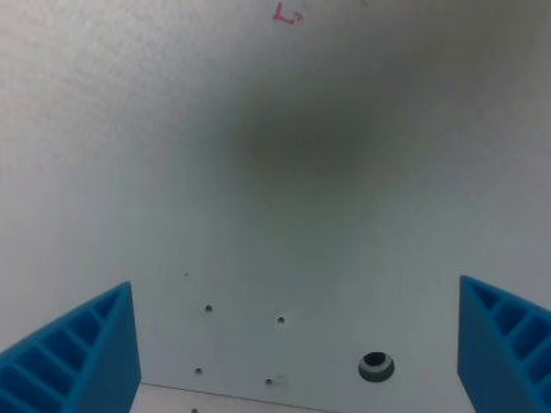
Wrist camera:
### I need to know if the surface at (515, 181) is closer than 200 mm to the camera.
no

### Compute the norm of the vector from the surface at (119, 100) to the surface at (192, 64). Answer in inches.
About 1.1 in apart.

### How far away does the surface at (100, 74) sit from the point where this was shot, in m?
Depth: 0.277 m.

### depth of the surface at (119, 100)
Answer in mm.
Looks like 280 mm.

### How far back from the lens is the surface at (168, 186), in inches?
Its depth is about 11.5 in.

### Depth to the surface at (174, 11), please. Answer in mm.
The depth is 269 mm.

